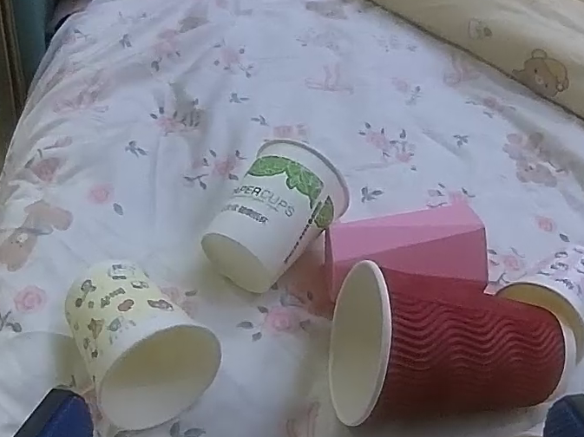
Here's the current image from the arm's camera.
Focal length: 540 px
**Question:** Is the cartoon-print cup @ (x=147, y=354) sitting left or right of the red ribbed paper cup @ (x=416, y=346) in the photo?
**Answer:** Left

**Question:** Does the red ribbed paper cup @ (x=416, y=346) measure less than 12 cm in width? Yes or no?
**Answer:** Yes

